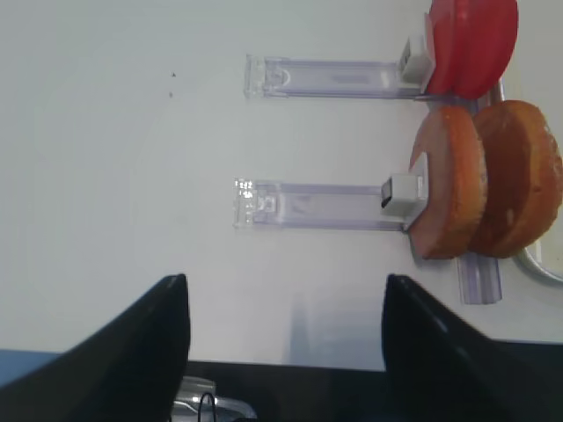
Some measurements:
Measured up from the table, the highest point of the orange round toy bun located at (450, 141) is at 0.101 m.
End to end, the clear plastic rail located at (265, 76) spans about 0.131 m.
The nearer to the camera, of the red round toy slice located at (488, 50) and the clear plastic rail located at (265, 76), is the red round toy slice.
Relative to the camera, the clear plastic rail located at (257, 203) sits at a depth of 0.328 m.
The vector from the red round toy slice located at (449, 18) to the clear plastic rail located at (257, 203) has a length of 0.188 m.
